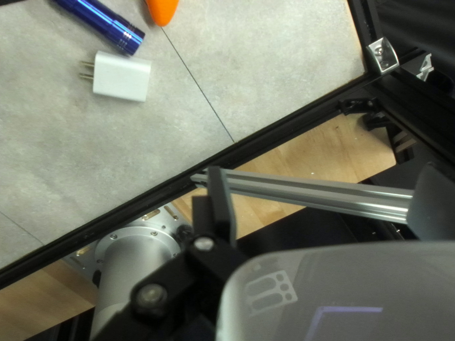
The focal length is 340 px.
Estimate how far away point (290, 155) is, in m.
0.43
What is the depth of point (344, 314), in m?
0.07
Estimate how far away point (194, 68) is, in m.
0.35
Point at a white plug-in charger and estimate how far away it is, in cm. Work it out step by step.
Position in the image: (121, 72)
Opposite edges: (111, 96), (118, 56)
Size in pixels = √((118 - 111)² + (96 - 56)²) = 41 px
Real size ≈ 4.2 cm
Depth = focal length · real size / size in pixels = 340 · 4.2 / 41 = 34.8 cm
